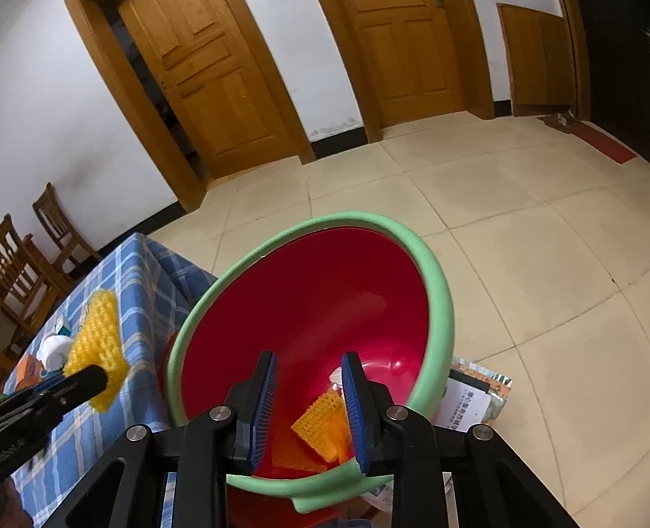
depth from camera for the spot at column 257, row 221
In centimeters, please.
142.9 cm.

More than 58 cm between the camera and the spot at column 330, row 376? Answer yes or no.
No.

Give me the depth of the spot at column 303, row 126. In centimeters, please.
158.3 cm.

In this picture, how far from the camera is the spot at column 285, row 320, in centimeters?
34.6 cm.

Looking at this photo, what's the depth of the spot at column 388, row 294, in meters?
0.308 m.

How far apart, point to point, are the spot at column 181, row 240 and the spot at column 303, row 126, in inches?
40.6 in.

